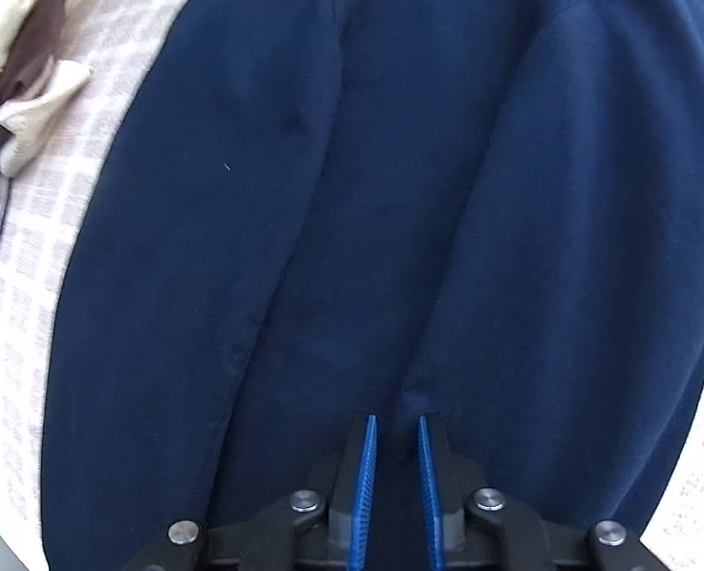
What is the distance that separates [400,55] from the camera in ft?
0.439

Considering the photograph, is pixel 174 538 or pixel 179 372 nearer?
pixel 174 538

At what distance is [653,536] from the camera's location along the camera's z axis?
111 millimetres

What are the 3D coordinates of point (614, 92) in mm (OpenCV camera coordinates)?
(94, -75, 112)

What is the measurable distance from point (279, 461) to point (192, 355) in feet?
0.160

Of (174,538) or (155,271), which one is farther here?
(155,271)

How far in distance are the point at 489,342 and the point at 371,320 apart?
37mm

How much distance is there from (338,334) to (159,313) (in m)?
0.070

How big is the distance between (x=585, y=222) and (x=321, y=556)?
0.118 meters

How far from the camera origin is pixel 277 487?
0.124 meters

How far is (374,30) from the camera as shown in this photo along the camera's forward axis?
5.46 inches

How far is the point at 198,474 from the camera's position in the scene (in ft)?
0.426

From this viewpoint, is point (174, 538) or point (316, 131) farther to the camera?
point (316, 131)

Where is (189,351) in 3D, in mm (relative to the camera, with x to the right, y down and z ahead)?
(-60, 23, 135)

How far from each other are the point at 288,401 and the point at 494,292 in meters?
0.074

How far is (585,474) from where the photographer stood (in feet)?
0.325

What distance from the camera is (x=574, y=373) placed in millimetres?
106

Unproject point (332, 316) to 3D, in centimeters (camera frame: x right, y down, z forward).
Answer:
(-0.6, 1.0, 12.7)

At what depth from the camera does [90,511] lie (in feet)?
0.444

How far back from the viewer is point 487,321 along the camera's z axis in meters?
0.113

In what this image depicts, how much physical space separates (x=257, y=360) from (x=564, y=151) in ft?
0.409
